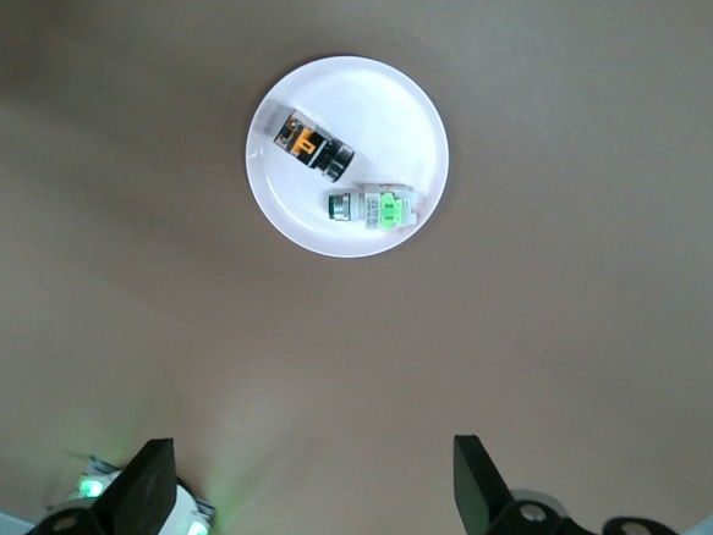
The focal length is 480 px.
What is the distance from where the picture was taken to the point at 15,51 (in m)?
0.409

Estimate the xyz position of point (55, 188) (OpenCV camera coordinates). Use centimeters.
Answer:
(-30.1, -7.9, 46.4)

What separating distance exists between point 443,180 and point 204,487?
0.536 m

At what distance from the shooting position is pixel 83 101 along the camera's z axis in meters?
0.426

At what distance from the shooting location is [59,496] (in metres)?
0.677

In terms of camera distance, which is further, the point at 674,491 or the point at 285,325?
the point at 674,491

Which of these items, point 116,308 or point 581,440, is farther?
point 581,440

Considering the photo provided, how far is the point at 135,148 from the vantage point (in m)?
0.444

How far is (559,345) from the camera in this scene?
527 mm

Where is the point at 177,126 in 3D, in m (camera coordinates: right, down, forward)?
(-0.165, -0.131, 0.434)

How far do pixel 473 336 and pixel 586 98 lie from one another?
10.23 inches

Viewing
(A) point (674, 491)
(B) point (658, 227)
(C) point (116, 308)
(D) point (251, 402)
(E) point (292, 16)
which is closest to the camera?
(E) point (292, 16)

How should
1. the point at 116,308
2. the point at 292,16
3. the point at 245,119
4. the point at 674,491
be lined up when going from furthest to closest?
the point at 674,491, the point at 116,308, the point at 245,119, the point at 292,16

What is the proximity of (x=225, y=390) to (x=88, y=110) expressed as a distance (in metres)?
0.340

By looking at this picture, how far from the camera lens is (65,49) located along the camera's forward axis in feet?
1.335

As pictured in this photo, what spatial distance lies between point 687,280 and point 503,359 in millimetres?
202

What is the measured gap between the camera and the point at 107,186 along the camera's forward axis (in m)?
0.461

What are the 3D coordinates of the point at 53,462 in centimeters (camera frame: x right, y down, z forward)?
(-42.5, 27.4, 64.4)

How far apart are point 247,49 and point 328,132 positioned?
9.7cm

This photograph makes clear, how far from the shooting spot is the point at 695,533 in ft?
2.148

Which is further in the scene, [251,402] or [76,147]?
[251,402]

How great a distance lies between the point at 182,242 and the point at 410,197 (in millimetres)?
237

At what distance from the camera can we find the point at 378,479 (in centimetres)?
63.4
